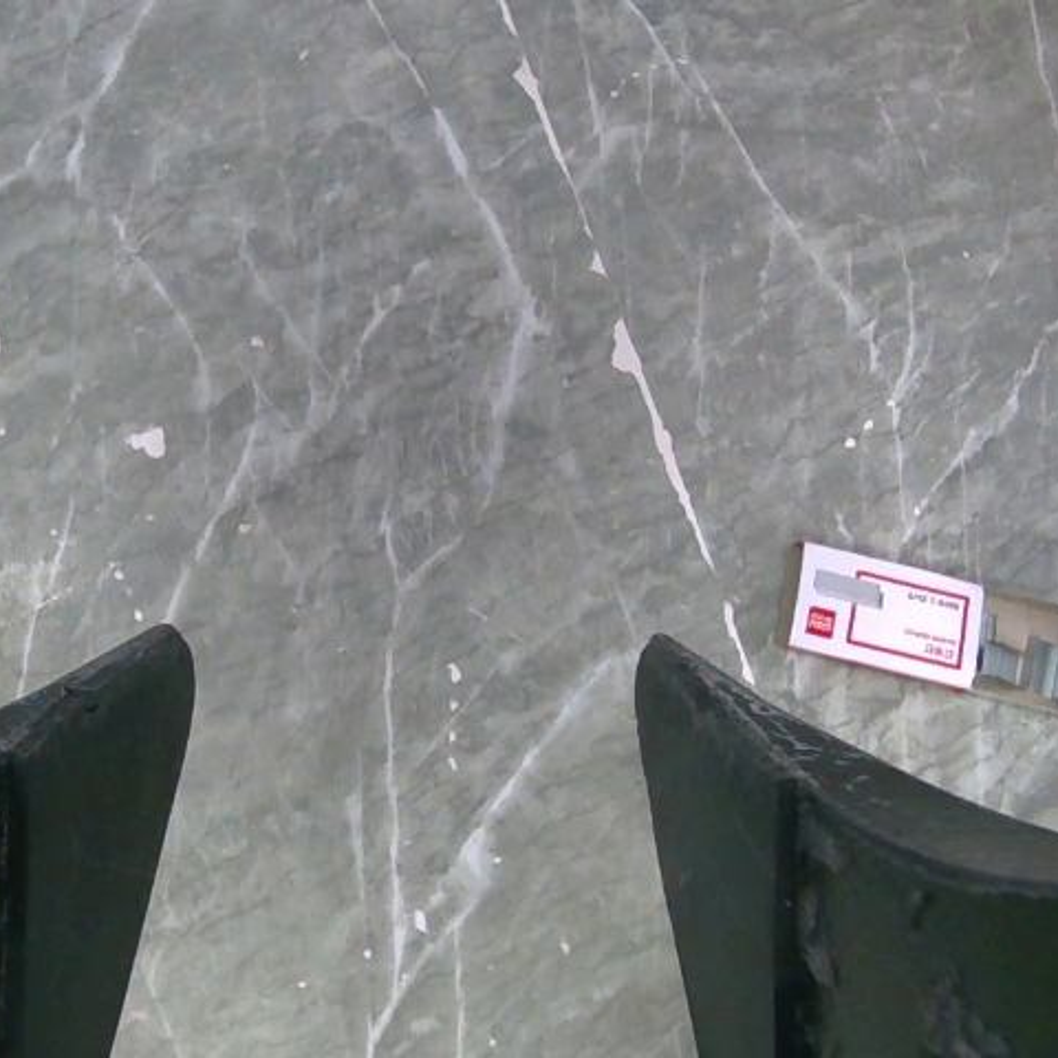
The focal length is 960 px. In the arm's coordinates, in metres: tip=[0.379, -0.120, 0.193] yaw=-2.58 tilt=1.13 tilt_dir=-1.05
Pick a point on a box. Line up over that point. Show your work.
Box: pixel (895, 618)
Spot straight below the gripper: (389, 711)
Gap right in the picture ~ 0.177 m
Gap up in the picture ~ 0.034 m
Picture right, in the arm's axes = (cos(yaw), sin(yaw)) = (cos(-2.58), sin(-2.58)) = (-0.846, -0.533)
Picture up, in the arm's axes = (-sin(yaw), cos(yaw)) = (0.533, -0.846)
Move = gap right * picture right + gap up * picture up = 0.177 * (-0.846, -0.533) + 0.034 * (0.533, -0.846) = (-0.132, -0.123) m
New position = tip + move = (0.379, -0.120) + (-0.132, -0.123) = (0.247, -0.243) m
Distance to move = sqrt((-0.132)**2 + (-0.123)**2) = 0.180 m
Lined up before moving (within 0.02 m)? 0.180 >= 0.02, so no
